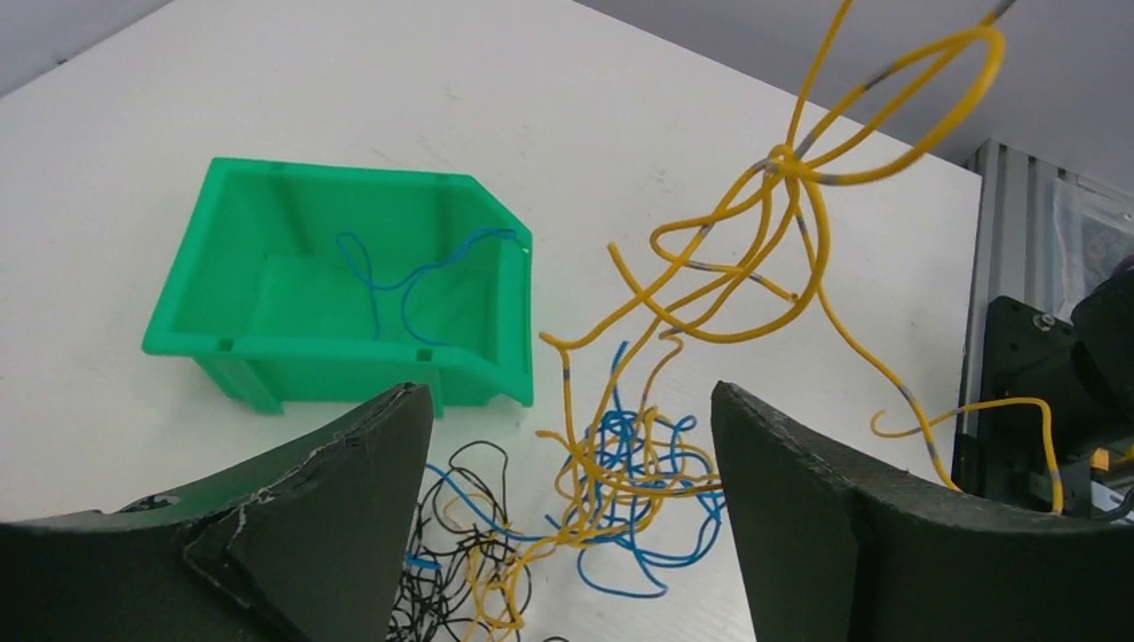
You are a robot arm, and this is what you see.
**is the green bin thinner than 10 centimetres across**
no

**Work out how long the green bin is. Answer in centimetres.**
about 18.5 centimetres

**what depth is the green bin at
Answer in centimetres.**
about 28.9 centimetres

